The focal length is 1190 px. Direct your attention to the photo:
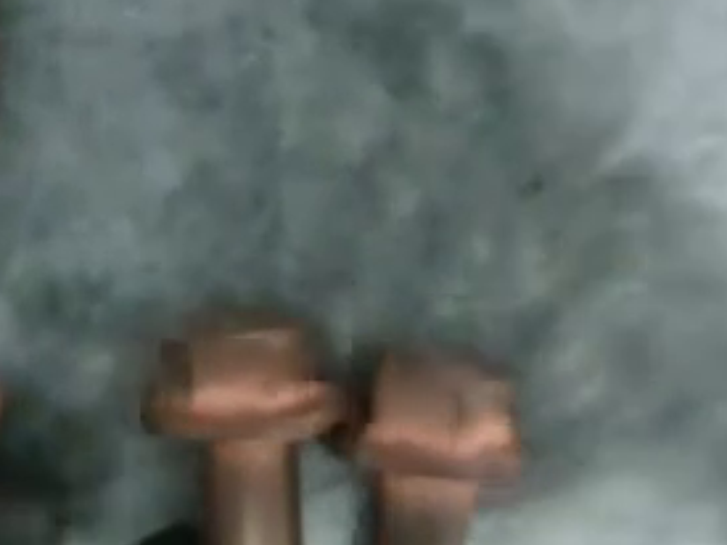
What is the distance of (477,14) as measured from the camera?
11.8 cm

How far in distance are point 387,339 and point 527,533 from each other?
0.083ft

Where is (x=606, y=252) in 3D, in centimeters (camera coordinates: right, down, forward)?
(2.4, -0.2, 12.1)

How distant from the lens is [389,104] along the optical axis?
11.8 cm

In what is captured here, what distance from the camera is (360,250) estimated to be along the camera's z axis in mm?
119

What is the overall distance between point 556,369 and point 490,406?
0.01m

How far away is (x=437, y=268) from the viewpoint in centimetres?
12.0

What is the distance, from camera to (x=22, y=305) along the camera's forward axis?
0.12 metres

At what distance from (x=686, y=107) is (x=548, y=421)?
0.03m

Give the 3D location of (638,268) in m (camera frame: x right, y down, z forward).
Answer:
(0.028, 0.000, 0.122)

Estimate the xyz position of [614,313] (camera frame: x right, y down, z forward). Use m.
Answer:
(0.025, 0.004, 0.122)

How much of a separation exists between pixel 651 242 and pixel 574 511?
0.03 meters

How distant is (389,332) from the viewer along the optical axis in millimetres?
120

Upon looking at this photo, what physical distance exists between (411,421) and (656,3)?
4.7cm

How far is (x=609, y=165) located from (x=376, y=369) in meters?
0.03

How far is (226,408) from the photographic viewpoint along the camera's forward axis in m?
0.11

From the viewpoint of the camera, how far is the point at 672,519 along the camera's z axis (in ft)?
0.41

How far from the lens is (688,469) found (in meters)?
0.12
